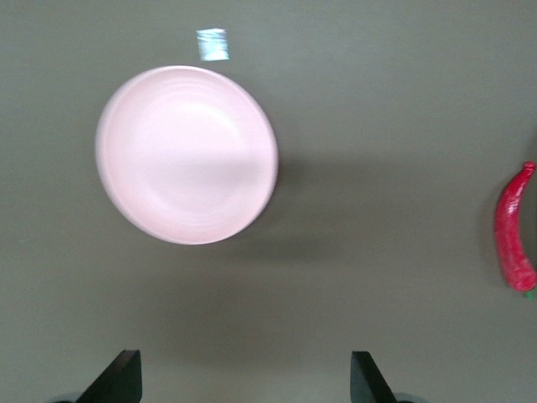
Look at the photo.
### Should the TCP slide left or right to align with the chili @ (514, 241)? Format: JSON
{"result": "right"}

### What about the pink plate @ (186, 154), within 20 in of the jaw tips? Format: JSON
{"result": true}

### The chili @ (514, 241) relative to the end effector axis, up/down, as seen from the wrist camera (inches)? Format: JSON Positive means down.
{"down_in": -0.7}

